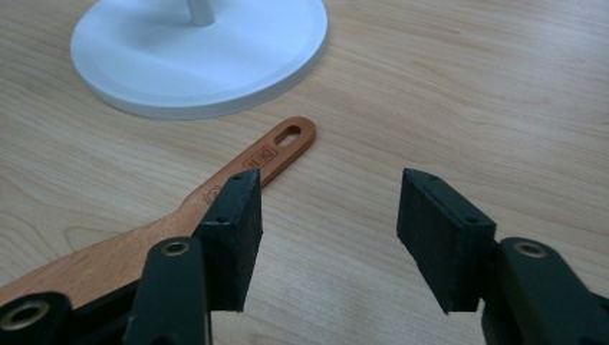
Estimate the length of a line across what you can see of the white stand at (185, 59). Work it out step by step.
Actual size ≈ 18.4 cm
Edge pixels: (73, 59), (318, 59)
Size in the image = 318 − 73 = 245 px
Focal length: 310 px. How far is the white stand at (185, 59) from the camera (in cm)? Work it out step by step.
Depth = focal length × actual size ÷ size in the image = 310 × 18.4 ÷ 245 = 23.3 cm
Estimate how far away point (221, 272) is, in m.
0.074
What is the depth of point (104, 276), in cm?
14.6
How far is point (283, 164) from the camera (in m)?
0.184
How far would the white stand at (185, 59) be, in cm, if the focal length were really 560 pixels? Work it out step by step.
Depth = focal length × actual size ÷ size in the image = 560 × 18.4 ÷ 245 = 42.1 cm
